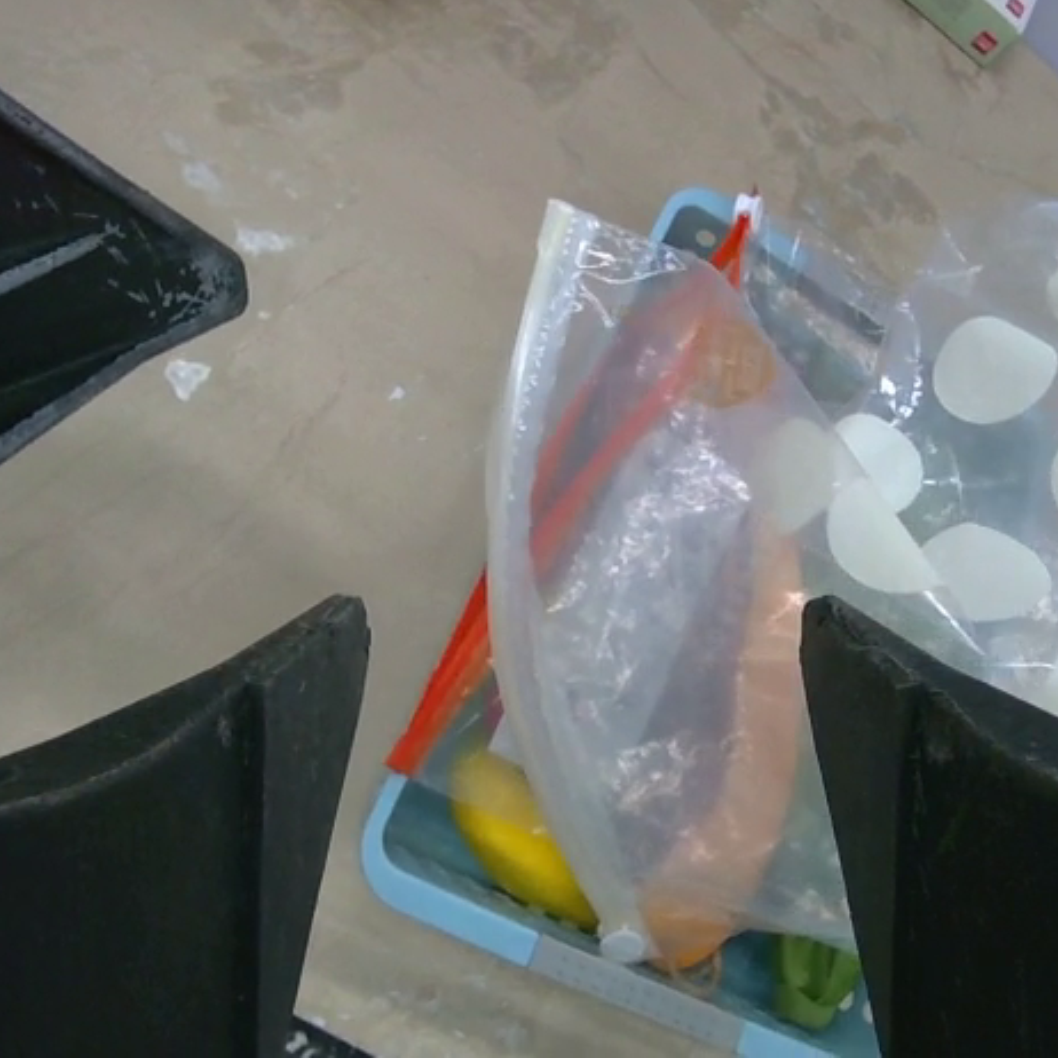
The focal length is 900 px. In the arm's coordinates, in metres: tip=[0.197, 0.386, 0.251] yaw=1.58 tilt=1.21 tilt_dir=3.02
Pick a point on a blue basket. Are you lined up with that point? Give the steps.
Blue basket: at (420, 864)
Where the gripper would land if lowered vertically: (432, 701)
Offset right in the image ≈ 0.005 m
Offset up in the image ≈ -0.050 m
Image right, in the arm's axes = (cos(yaw), sin(yaw)) = (cos(1.58), sin(1.58)) = (-0.009, 1.000)
Image up, in the arm's axes = (-sin(yaw), cos(yaw)) = (-1.000, -0.009)
Move = offset right * image right + offset up * image up = 0.005 * (-0.009, 1.000) + (-0.050) * (-1.000, -0.009) = (0.050, 0.005) m
New position = tip + move = (0.197, 0.386) + (0.050, 0.005) = (0.247, 0.391) m
Distance to move = sqrt(0.050^2 + 0.005^2) = 0.050 m
Lined up (within 0.02 m)? 0.050 >= 0.02, so no
